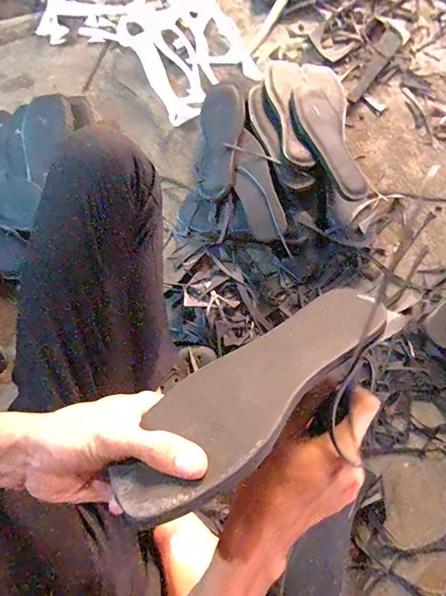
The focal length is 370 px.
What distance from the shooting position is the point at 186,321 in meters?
0.656

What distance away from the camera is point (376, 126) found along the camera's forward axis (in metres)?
0.788

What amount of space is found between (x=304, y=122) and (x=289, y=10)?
37.1 cm

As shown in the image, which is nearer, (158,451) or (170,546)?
(158,451)

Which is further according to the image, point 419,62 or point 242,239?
point 419,62

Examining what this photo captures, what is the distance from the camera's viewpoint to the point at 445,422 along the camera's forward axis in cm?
63.3

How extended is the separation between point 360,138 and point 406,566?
770mm

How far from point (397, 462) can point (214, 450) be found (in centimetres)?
51.6

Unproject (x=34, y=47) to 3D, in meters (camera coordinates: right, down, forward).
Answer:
(-0.416, -0.550, 0.825)

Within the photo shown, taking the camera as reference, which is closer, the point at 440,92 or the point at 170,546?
the point at 170,546

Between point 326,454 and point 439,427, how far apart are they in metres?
0.453

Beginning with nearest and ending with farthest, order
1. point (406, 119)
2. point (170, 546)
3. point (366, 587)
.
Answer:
point (170, 546) → point (366, 587) → point (406, 119)

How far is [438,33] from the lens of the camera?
846 mm

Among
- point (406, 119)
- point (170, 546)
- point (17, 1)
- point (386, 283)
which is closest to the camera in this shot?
point (170, 546)

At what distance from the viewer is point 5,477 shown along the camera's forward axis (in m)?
0.264

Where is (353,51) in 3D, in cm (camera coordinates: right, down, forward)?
(28.7, -54.2, 82.6)

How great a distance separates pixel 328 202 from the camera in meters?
0.682

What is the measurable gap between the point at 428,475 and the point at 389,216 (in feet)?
1.529

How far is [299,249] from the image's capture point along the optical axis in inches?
27.54

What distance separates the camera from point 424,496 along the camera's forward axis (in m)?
0.604

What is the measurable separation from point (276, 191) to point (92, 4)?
26.27 inches

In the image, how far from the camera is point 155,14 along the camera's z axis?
85.8 cm

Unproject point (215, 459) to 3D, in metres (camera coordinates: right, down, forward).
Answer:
(-0.005, 0.103, 0.239)
